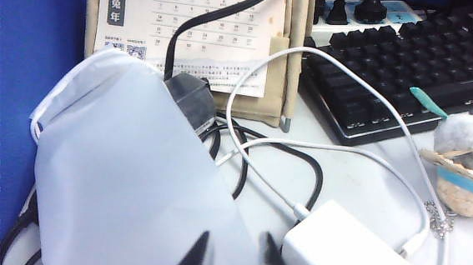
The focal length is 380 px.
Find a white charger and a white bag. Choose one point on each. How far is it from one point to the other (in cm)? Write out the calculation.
White charger: pixel (329, 250), depth ≈ 20.8 cm
White bag: pixel (130, 186), depth ≈ 21.1 cm
Difference in the image plane ≈ 11.5 cm
Depth difference = 21.1 - 20.8 = 0.3 cm
Distance = √(difference in the image plane² + depth difference²) = √(11.5² + 0.3²) = 11.5 cm
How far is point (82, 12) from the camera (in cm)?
39.2
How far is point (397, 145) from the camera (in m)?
0.33
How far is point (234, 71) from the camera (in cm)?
32.7
